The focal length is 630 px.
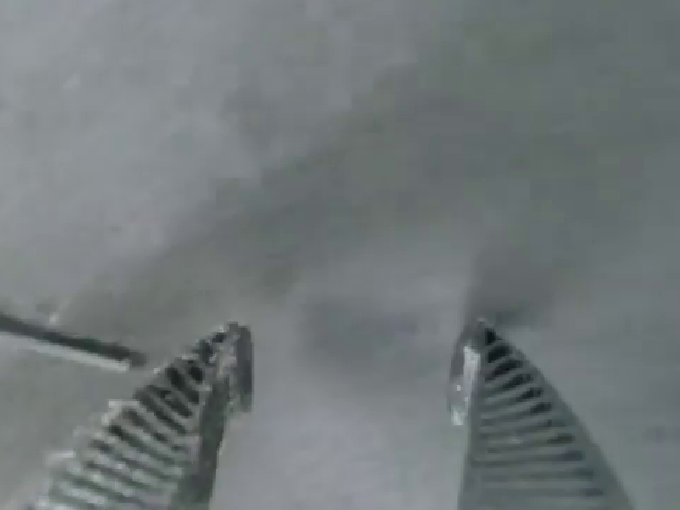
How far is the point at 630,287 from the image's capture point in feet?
0.413

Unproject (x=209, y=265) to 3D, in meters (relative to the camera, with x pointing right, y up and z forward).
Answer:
(-0.027, -0.002, 0.131)

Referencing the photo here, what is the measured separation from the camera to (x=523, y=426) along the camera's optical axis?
0.098 meters

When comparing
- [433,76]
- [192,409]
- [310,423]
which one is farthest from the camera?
[310,423]

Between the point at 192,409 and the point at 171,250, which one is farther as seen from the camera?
the point at 171,250

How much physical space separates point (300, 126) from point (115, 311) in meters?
0.057

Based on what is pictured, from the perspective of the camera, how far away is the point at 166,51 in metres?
0.120

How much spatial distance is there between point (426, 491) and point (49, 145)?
4.27 inches

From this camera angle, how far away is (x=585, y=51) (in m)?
0.115

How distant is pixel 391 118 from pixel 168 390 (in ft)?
0.208

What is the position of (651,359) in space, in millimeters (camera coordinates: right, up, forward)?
(61, -21, 130)

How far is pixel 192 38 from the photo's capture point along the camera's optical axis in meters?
0.119

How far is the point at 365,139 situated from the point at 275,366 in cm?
5.2

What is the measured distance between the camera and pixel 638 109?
118 millimetres

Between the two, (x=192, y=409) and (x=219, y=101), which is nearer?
(x=192, y=409)

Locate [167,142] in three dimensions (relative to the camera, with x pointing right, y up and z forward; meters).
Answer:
(-0.034, 0.022, 0.125)

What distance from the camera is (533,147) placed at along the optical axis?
0.120m

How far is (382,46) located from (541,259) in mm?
50

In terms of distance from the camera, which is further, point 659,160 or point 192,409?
point 659,160

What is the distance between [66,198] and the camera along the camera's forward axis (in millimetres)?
129

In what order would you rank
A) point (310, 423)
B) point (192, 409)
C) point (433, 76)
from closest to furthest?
1. point (192, 409)
2. point (433, 76)
3. point (310, 423)

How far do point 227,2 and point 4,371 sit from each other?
0.313 feet

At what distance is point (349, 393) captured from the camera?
0.448 feet
